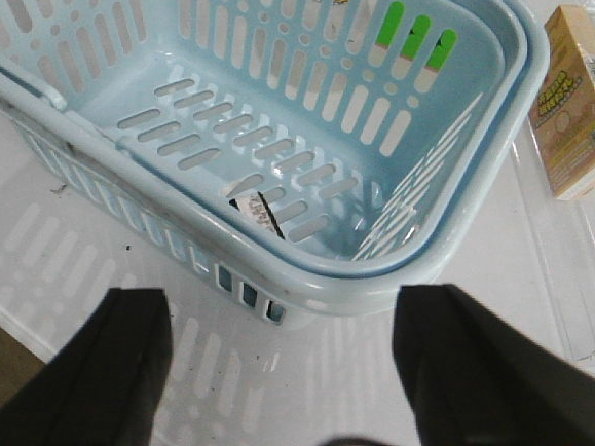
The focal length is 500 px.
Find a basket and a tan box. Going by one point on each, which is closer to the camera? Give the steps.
Basket: at (355, 88), depth ≈ 39.1 cm
Tan box: at (567, 109), depth ≈ 43.4 cm
Depths: 39.1 < 43.4
Closer: basket
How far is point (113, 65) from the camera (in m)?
0.44
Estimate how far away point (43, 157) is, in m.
0.37
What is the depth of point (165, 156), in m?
0.42
